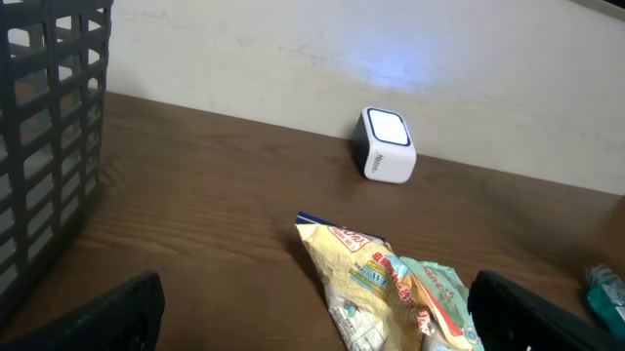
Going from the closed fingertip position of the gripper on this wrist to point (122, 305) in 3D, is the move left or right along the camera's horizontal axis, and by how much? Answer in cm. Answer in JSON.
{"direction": "left", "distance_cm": 4.6}

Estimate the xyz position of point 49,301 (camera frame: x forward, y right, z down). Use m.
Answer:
(0.228, -0.193, 0.092)

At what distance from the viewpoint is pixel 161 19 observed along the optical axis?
0.50 metres

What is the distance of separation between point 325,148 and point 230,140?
17.3 centimetres

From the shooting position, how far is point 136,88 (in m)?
0.55

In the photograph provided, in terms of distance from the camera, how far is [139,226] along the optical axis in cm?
31.1

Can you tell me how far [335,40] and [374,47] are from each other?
0.07 meters

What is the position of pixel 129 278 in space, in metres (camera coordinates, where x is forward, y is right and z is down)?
(0.261, -0.154, 0.085)

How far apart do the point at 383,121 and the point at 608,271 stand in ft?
1.19

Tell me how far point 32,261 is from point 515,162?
838mm

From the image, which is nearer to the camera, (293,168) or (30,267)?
(30,267)

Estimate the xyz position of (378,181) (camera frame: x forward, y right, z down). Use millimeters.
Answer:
(534, 108, 9)

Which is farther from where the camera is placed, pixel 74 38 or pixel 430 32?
pixel 430 32

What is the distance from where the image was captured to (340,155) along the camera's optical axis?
1.898ft

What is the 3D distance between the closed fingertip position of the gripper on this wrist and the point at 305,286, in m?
0.23

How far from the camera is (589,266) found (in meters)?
0.49

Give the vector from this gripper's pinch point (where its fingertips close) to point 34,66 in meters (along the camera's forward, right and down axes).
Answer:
(0.065, -0.142, -0.090)

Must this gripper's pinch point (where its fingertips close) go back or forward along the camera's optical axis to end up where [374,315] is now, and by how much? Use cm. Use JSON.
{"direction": "forward", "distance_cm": 16.1}

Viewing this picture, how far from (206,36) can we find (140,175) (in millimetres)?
276

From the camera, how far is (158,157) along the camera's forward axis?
41.5 centimetres

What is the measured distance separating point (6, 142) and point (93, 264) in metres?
0.14

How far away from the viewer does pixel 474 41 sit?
57.7cm

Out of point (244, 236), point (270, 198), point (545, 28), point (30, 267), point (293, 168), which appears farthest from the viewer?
point (545, 28)

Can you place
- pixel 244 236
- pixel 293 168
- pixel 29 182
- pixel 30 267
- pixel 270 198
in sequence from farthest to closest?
pixel 293 168
pixel 270 198
pixel 244 236
pixel 30 267
pixel 29 182

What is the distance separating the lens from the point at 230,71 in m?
0.56

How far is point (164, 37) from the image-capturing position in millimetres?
517

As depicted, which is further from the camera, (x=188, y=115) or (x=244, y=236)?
(x=188, y=115)
